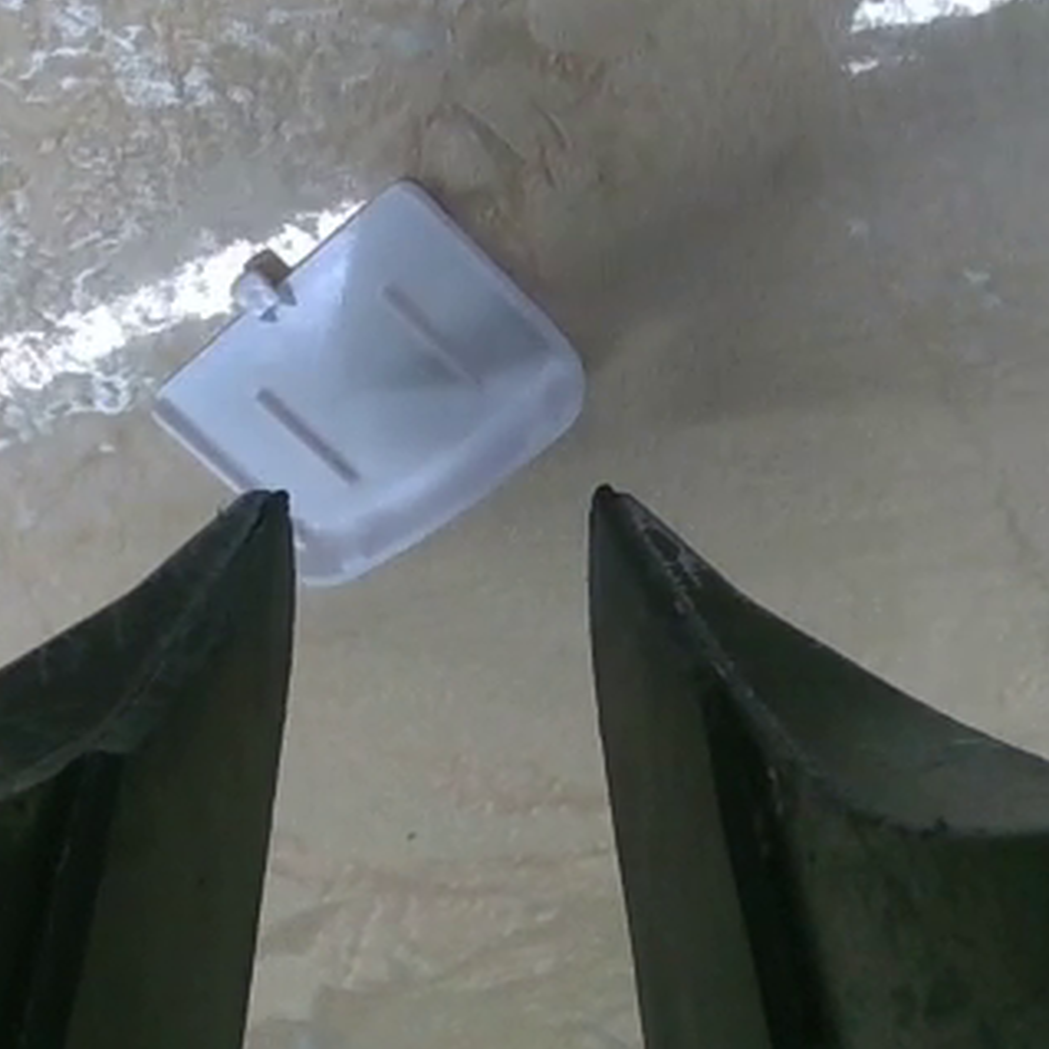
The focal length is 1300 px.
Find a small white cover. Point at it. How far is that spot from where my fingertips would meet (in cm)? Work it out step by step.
Where the fingertips would meet: pixel (438, 521), depth ≈ 14.9 cm
Small white cover: pixel (399, 379), depth ≈ 16.5 cm
Ahead = object depth - fingertip depth = 16.5 - 14.9 = 1.6 cm
Right of the fingertips ≈ -0.5 cm
Down from the fingertips ≈ -1.6 cm
Total distance = sqrt(ahead^2 + right^2 + down^2) = sqrt(1.6^2 + (-0.5)^2 + (-1.6)^2) = 2.3 cm
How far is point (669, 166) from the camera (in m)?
0.145
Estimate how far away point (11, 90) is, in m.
0.153
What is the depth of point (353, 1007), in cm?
23.3
